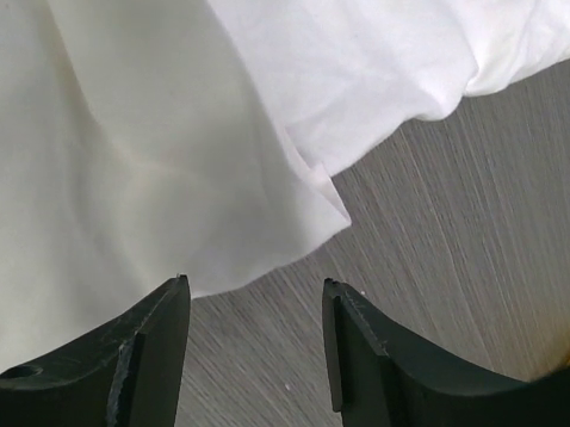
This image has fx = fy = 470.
Determine whether the spot at pixel (74, 138) or the spot at pixel (506, 39) is closer to the camera. The spot at pixel (74, 138).
Determine whether the spot at pixel (64, 80) or the spot at pixel (166, 239) is closer to the camera. The spot at pixel (64, 80).
Determine whether the spot at pixel (171, 186) or the spot at pixel (565, 203) is closer to the camera. The spot at pixel (171, 186).
What is the depth value of the spot at pixel (320, 67) (inches)? 7.5 inches.
What distance is there between the spot at pixel (166, 239) and the spot at pixel (64, 80) (inches)? 2.6 inches.
Checking: how far is the spot at pixel (320, 67) from the spot at pixel (506, 39) (inches)? 4.3 inches.
what's the real distance the spot at pixel (171, 186) to the spot at pixel (74, 138)
In inches, please. 1.5 inches.
